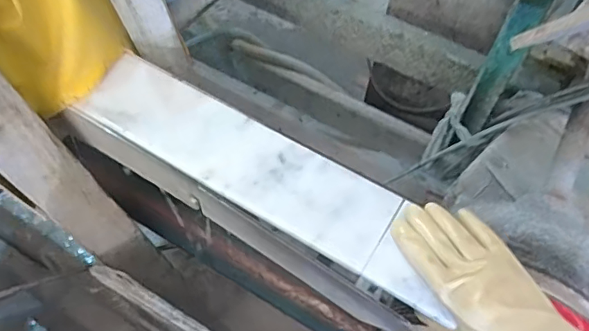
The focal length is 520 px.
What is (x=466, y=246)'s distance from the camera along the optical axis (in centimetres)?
51.6

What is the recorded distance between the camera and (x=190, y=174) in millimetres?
569

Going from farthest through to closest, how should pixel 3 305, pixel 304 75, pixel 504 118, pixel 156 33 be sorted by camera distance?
pixel 304 75 → pixel 3 305 → pixel 504 118 → pixel 156 33

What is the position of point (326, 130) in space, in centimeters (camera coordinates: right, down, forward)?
(9.5, -10.6, 158.1)

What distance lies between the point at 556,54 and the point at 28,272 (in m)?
1.165

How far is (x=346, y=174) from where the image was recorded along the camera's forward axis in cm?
57.2

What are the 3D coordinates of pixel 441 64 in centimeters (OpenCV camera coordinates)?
(31.8, -21.9, 113.3)

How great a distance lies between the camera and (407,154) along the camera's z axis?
1.414 meters

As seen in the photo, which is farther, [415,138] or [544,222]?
[415,138]

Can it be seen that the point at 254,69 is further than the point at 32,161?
Yes

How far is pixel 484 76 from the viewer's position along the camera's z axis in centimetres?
92.6

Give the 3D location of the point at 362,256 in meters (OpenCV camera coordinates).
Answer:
(0.068, 0.091, 0.526)

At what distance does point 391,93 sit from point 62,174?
3.842 ft

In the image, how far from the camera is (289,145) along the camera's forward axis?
59.4 centimetres

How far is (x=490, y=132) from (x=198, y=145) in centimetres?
61.4

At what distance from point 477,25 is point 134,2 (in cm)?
94.4

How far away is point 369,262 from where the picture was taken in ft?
1.716

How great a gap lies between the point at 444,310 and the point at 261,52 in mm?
1136

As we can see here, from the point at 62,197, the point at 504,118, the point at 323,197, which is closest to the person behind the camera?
the point at 323,197

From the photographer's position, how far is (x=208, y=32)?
1.528 metres

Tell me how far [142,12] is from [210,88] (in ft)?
3.249

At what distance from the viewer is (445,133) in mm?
1056

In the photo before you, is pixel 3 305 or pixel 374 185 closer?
pixel 374 185
